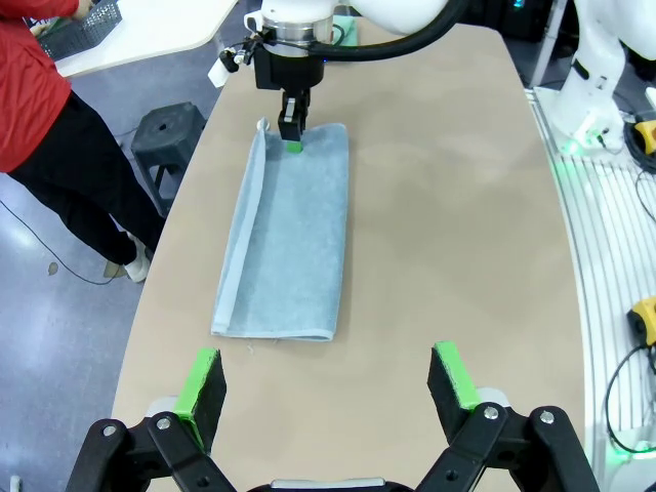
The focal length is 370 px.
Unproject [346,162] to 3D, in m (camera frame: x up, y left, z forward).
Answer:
(0.136, -0.031, 0.546)

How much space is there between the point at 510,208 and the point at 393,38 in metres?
0.484

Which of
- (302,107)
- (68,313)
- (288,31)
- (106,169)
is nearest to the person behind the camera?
(288,31)

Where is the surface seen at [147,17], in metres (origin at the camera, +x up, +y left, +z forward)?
(0.790, 0.601, 0.966)

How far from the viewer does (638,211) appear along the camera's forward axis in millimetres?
624

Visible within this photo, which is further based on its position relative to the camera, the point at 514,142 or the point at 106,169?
the point at 106,169

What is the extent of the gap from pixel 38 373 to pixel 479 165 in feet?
6.362

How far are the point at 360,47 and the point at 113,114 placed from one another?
243.1 cm

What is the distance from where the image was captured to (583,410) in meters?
0.351

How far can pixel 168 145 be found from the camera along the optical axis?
129.5 centimetres

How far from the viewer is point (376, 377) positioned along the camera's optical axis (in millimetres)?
405

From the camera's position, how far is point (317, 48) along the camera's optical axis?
38.4 cm

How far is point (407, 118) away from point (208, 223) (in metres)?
0.366

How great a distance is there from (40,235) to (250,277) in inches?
78.43

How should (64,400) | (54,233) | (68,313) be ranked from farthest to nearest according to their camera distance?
(54,233) → (68,313) → (64,400)

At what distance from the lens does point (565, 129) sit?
70.9 centimetres

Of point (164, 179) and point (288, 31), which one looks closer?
point (288, 31)

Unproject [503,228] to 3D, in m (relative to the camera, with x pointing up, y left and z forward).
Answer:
(0.036, -0.248, 0.479)

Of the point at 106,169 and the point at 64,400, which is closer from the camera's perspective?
the point at 106,169

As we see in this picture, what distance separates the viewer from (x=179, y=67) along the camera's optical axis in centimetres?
228.9

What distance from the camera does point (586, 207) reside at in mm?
640

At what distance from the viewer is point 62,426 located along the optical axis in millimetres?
1218

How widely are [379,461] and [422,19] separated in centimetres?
47.0
